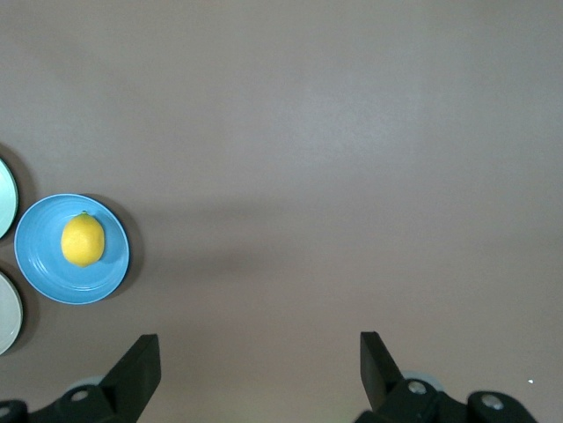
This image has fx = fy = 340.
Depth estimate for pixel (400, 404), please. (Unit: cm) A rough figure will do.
10 cm
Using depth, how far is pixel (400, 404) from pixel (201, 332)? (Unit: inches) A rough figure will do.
24 in
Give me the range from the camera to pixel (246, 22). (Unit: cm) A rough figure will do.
56 cm
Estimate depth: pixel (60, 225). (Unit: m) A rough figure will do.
0.60 m
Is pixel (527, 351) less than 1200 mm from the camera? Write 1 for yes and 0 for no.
1
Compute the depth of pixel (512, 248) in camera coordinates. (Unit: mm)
609 mm
